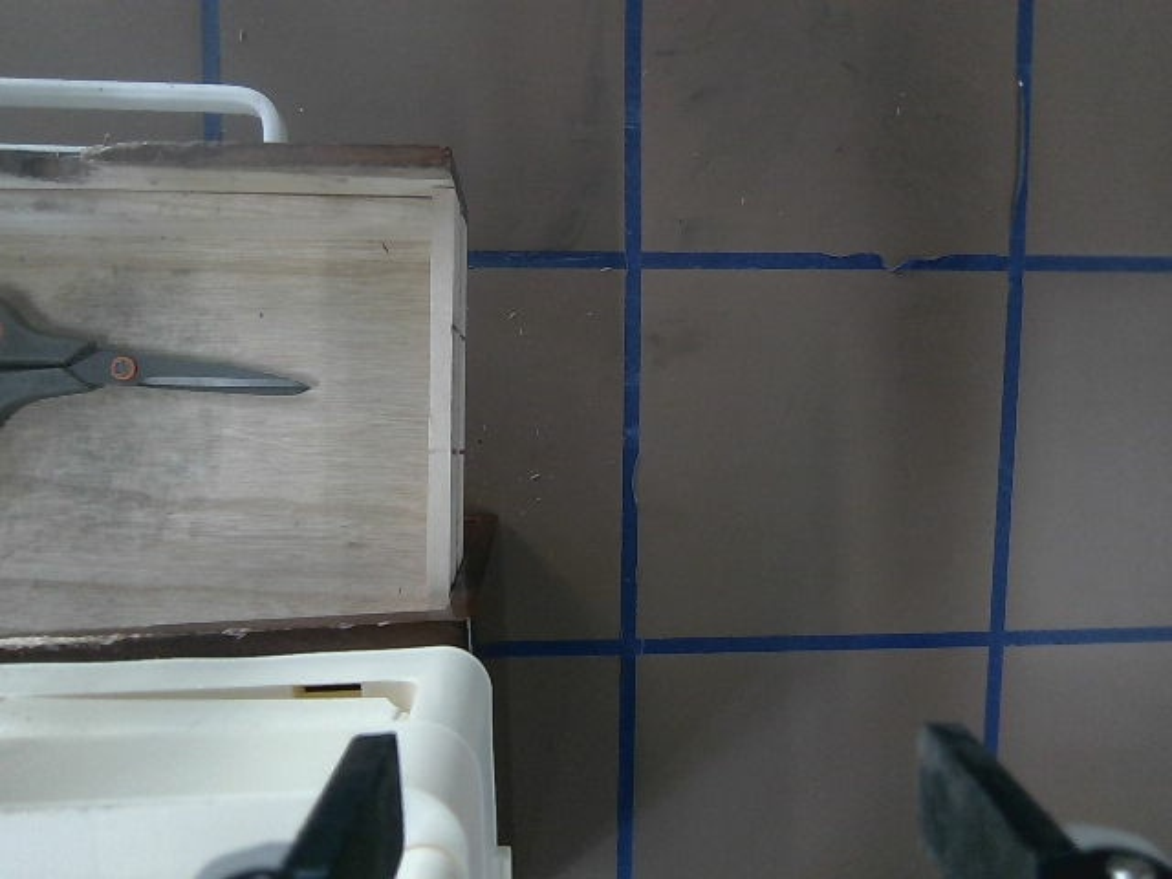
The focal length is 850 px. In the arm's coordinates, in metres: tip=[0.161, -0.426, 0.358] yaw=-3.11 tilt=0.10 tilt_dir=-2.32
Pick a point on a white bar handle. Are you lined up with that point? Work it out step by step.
White bar handle: pixel (19, 92)
Spot straight below the gripper: (574, 517)
Gap right in the picture ≈ -0.235 m
Gap up in the picture ≈ 0.205 m
Picture right, in the arm's axes = (cos(yaw), sin(yaw)) = (cos(-3.11), sin(-3.11)) = (-1.000, -0.032)
Picture up, in the arm's axes = (-sin(yaw), cos(yaw)) = (0.032, -1.000)
Move = gap right · picture right + gap up · picture up = -0.235 · (-1.000, -0.032) + 0.205 · (0.032, -1.000) = (0.242, -0.197) m
Goal = tip + move = (0.161, -0.426) + (0.242, -0.197) = (0.403, -0.623) m
Distance to move = √(0.242² + (-0.197)²) = 0.312 m
Lined up (within 0.02 m)? 0.312 ≥ 0.02, so no
